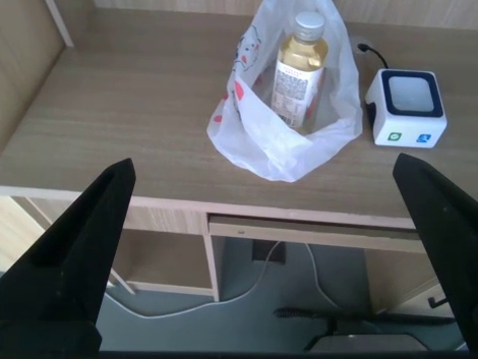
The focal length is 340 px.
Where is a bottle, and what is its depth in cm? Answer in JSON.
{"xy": [303, 50], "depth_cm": 41.8}
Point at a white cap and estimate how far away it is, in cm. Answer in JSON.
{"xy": [309, 19], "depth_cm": 40.2}
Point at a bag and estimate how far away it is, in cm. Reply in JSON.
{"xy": [262, 145], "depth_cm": 43.5}
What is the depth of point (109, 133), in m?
0.523
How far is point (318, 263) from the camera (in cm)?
112.0
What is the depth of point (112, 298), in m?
1.055
